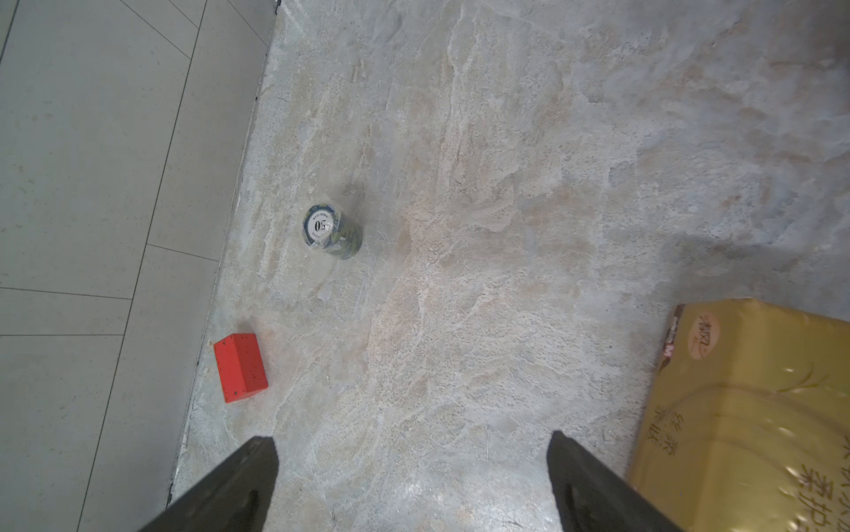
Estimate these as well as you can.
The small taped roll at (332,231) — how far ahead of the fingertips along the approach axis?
roughly 18.3 cm
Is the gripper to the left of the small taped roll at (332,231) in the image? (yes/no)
no
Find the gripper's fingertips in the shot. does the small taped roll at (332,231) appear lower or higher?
higher
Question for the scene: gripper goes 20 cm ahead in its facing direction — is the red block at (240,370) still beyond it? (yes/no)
no
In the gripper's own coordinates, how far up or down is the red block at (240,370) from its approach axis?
11.5 cm down
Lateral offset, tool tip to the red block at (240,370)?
16.7 cm to the left
